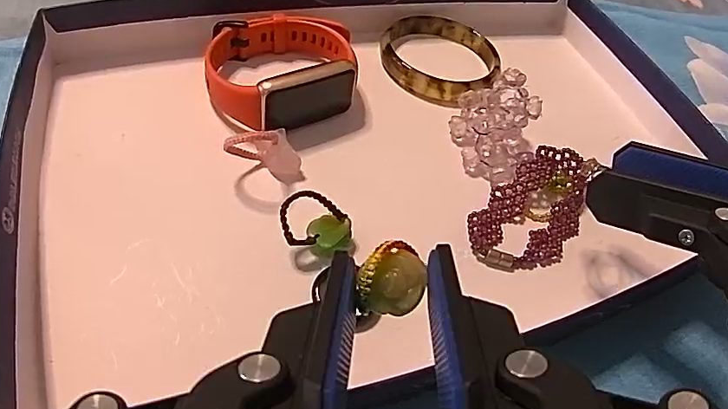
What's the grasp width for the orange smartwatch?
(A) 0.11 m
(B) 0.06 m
(B)
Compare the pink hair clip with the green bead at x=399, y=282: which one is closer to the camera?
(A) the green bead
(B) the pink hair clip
(A)
